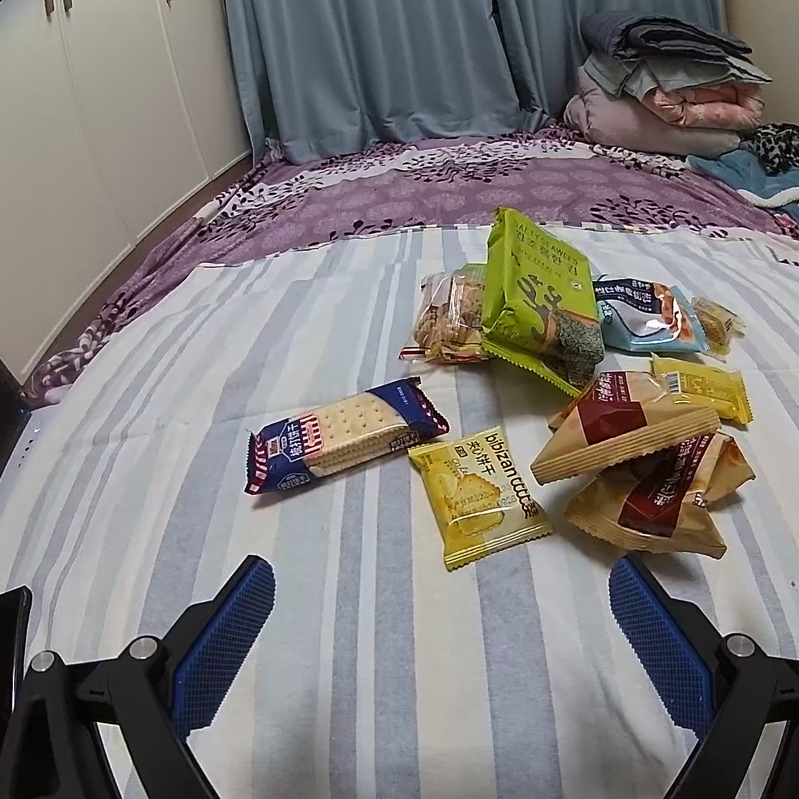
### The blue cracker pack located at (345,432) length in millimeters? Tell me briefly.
around 117 millimetres

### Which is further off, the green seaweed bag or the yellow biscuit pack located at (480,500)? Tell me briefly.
the green seaweed bag

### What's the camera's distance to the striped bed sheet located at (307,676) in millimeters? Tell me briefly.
About 165 millimetres from the camera.

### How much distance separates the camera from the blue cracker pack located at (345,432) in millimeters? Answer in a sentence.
That's 238 millimetres.

